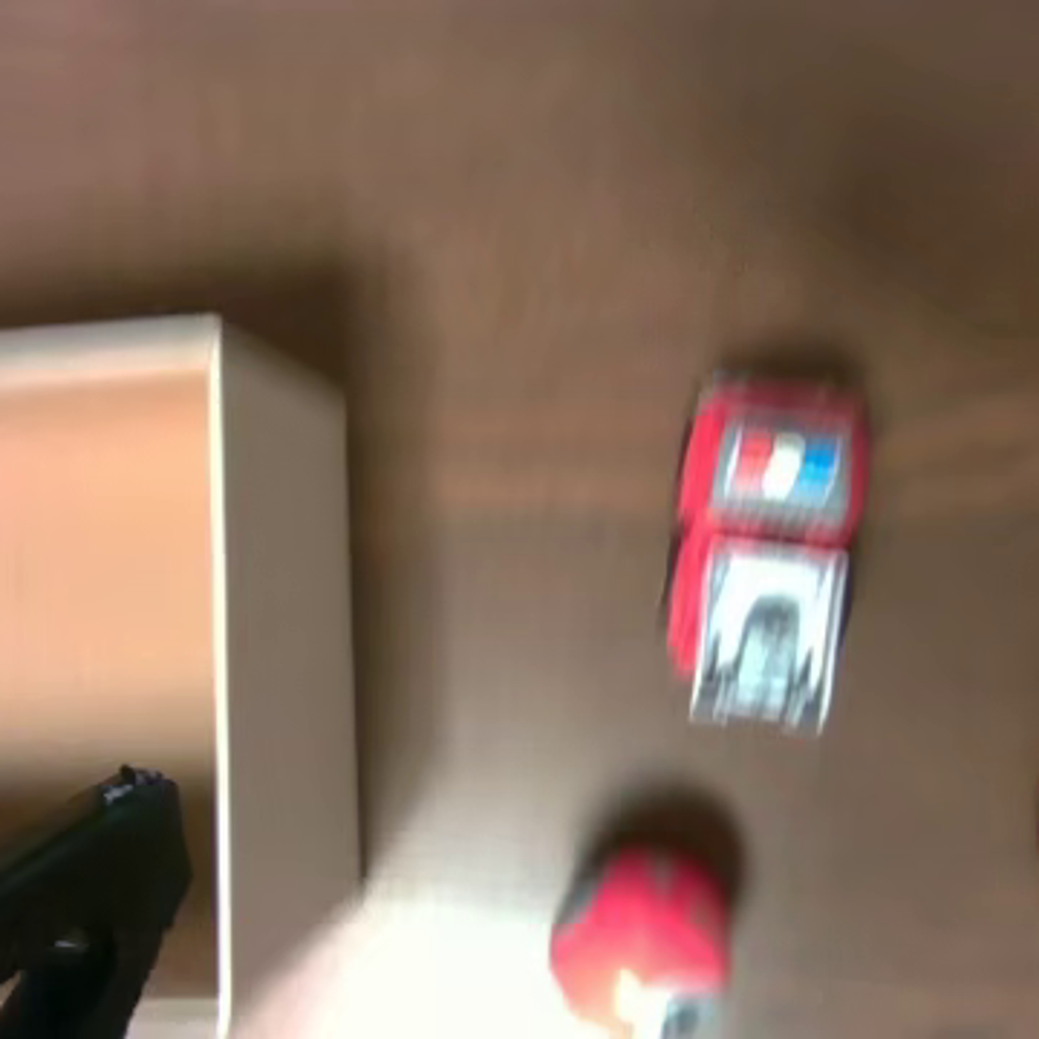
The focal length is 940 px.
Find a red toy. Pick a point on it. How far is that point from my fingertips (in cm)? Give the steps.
Where the fingertips would meet: pixel (610, 859), depth ~ 9.5 cm
Red toy: pixel (642, 924), depth ~ 28.1 cm
Forward = object depth - fingertip depth = 28.1 - 9.5 = 18.6 cm
Right of the fingertips ~ 0.9 cm
Down from the fingertips ~ 8.8 cm
Straight-line distance = sqrt(forward**2 + right**2 + down**2) = sqrt(18.6**2 + 0.9**2 + 8.8**2) = 20.6 cm
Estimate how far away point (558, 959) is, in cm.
29.1
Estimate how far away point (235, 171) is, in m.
0.370
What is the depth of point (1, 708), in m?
0.359
